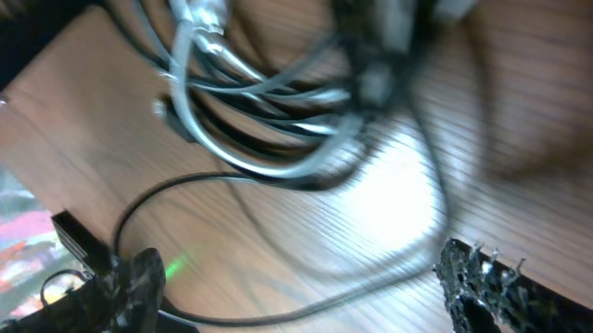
Is the spot at pixel x=476, y=158 more distant from the camera than 6 centimetres? Answer in JSON.
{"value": true}
Is the spot at pixel x=309, y=144 more distant from the camera than 30 centimetres? Answer in JSON.
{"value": false}
Is the spot at pixel x=561, y=156 more distant from the camera than 4.9 centimetres? Answer in JSON.
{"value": true}
Is the spot at pixel x=119, y=296 more distant from the camera than 4 centimetres? Answer in JSON.
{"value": true}
Is the spot at pixel x=50, y=234 more distant from the camera than 50 centimetres? Answer in JSON.
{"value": true}
Is the spot at pixel x=306, y=203 more distant from the camera than 31 centimetres? Answer in JSON.
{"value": false}
